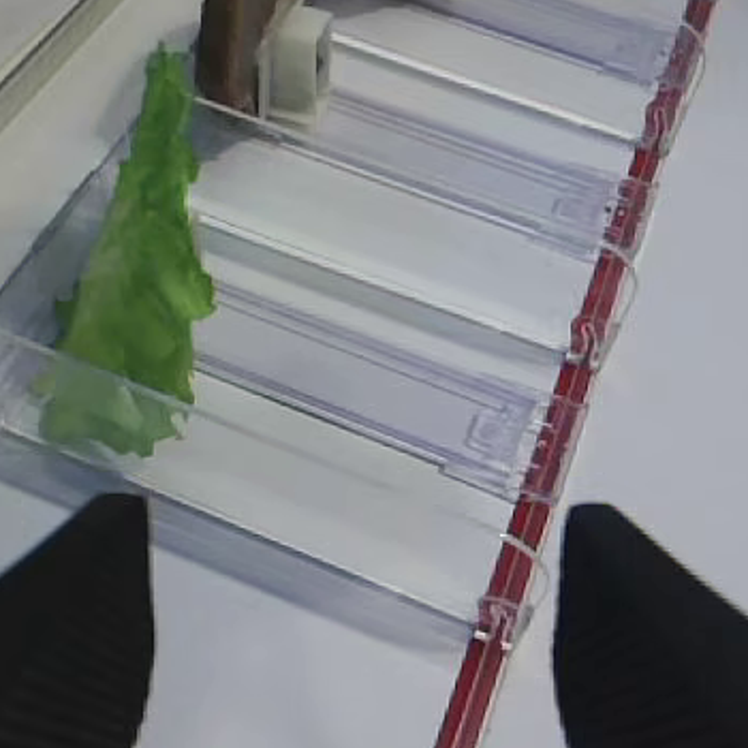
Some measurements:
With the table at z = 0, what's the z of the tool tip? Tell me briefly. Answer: The drop is 172 millimetres.
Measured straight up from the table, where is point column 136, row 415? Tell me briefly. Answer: It's 33 millimetres up.
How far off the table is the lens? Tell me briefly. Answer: The camera is at 285 millimetres.
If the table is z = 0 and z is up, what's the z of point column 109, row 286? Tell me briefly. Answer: Its height is 56 millimetres.
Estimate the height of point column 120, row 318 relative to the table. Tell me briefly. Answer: It's 53 millimetres up.
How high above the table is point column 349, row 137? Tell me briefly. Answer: It's 0 millimetres up.
